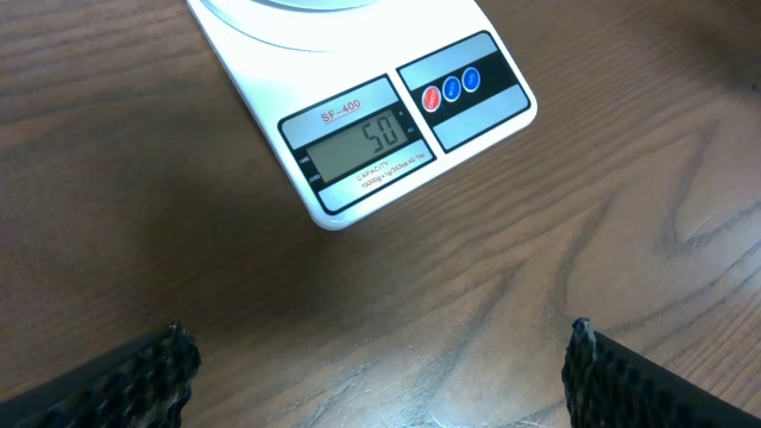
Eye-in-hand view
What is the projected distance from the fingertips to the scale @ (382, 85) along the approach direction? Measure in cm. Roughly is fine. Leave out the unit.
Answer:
15
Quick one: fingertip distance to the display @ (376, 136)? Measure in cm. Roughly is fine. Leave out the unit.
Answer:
13
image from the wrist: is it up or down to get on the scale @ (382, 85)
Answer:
up
